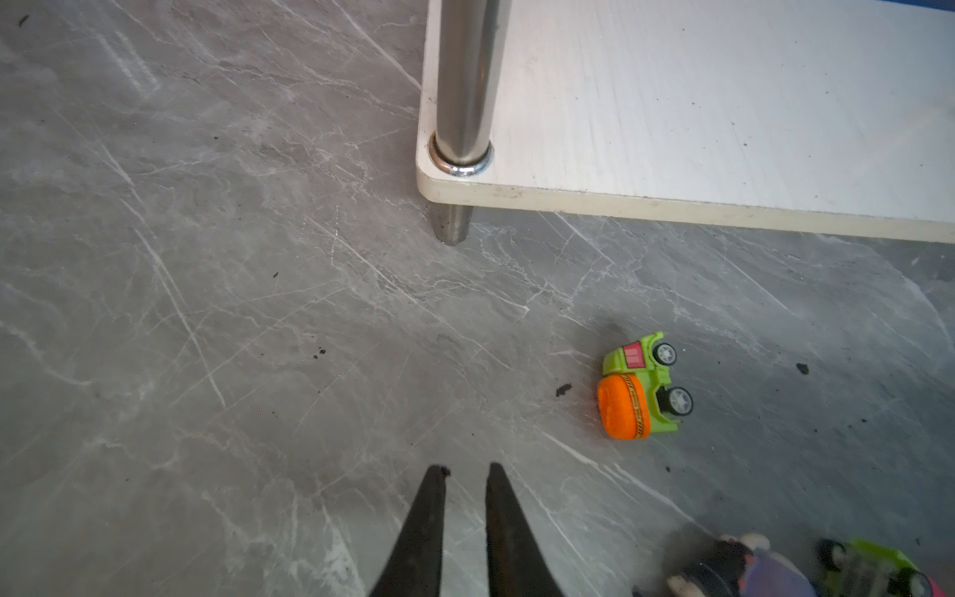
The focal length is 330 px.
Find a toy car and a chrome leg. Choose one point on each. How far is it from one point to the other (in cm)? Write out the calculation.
Toy car: pixel (644, 407), depth ≈ 16.4 cm
Chrome leg: pixel (449, 216), depth ≈ 19.0 cm
Difference across the image ≈ 13.5 cm
Depth difference = 19.0 − 16.4 = 2.6 cm
Distance = √(difference across the image² + depth difference²) = √(13.5² + 2.6²) = 13.7 cm
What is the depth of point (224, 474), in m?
0.159
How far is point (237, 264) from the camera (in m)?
0.197
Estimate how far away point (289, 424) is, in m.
0.169
